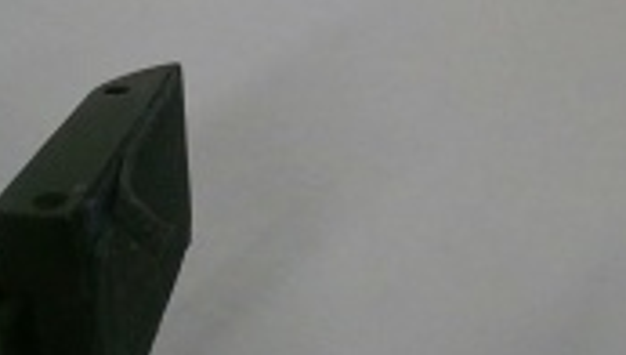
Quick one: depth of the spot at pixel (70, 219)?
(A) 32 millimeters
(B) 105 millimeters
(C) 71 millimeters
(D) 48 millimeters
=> C
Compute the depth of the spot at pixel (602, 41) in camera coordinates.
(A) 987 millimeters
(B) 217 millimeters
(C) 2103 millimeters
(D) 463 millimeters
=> B
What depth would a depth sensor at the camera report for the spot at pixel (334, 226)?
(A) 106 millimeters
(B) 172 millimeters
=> B
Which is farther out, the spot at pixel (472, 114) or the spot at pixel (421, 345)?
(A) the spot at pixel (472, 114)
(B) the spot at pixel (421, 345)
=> A
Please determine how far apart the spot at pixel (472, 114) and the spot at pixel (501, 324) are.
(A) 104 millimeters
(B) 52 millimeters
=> B
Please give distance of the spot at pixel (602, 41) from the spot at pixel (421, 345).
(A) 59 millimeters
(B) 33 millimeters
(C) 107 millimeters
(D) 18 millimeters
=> C
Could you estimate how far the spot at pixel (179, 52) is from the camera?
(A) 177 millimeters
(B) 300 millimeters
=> A
